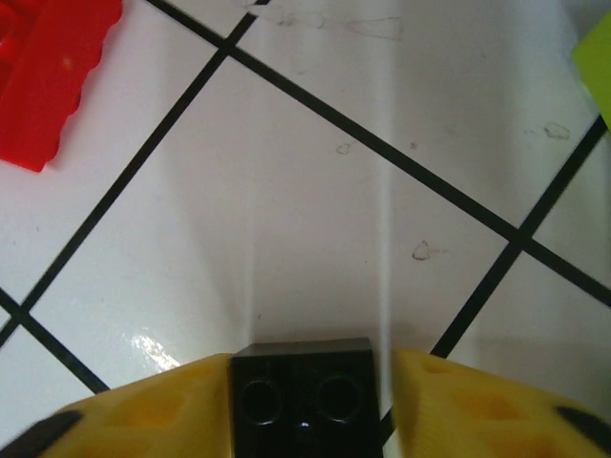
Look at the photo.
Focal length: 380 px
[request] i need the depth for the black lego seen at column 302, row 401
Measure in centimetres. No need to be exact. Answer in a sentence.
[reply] The black lego seen at column 302, row 401 sits 8 centimetres from the camera.
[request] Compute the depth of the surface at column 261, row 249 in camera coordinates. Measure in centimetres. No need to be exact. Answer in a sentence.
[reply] The surface at column 261, row 249 appears at a camera distance of 10 centimetres.
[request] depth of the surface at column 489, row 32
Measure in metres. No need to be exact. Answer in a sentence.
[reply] The surface at column 489, row 32 is at a depth of 0.10 metres.
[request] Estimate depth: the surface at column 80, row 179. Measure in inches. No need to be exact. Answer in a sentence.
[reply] Relative to the camera, the surface at column 80, row 179 sits at a depth of 4 inches.
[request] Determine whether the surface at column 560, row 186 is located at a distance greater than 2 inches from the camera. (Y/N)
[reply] Y.
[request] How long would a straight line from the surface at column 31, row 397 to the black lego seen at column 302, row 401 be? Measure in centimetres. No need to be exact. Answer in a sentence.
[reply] The Euclidean distance from the surface at column 31, row 397 to the black lego seen at column 302, row 401 measures 8 centimetres.
